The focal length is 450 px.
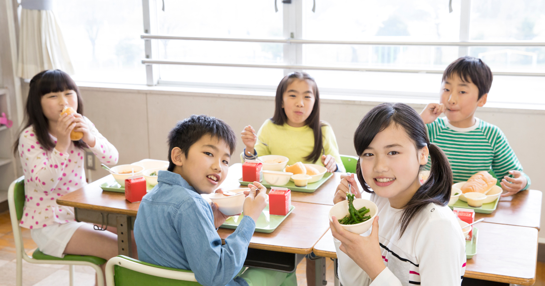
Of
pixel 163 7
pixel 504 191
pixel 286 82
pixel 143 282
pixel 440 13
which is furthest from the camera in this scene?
pixel 163 7

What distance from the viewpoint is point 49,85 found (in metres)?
2.19

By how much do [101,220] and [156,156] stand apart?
1843mm

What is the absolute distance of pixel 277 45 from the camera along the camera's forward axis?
134 inches

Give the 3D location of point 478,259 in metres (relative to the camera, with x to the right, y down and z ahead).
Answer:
(0.61, 0.35, 1.34)

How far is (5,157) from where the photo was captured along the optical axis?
12.5 feet

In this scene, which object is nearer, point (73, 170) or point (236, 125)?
point (73, 170)

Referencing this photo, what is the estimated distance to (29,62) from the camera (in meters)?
3.46

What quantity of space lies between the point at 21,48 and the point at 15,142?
1.59 m

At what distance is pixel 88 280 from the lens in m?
2.59

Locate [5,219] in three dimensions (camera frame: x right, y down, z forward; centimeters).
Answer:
(-207, 59, 349)

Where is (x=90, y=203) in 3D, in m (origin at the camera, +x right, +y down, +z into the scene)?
(-0.75, 0.25, 1.85)

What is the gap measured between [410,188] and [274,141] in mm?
1364

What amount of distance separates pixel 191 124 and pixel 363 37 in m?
2.06

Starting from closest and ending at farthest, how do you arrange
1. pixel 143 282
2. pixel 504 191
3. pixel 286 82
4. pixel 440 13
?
1. pixel 143 282
2. pixel 504 191
3. pixel 286 82
4. pixel 440 13

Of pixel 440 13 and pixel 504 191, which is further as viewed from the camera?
pixel 440 13

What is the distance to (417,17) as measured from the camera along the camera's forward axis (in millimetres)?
3027

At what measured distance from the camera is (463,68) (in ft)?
6.88

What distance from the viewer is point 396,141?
3.91ft

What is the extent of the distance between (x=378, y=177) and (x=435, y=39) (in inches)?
84.5

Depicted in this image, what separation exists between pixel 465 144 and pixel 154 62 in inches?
93.0

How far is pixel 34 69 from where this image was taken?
347 cm

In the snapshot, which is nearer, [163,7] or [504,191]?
[504,191]
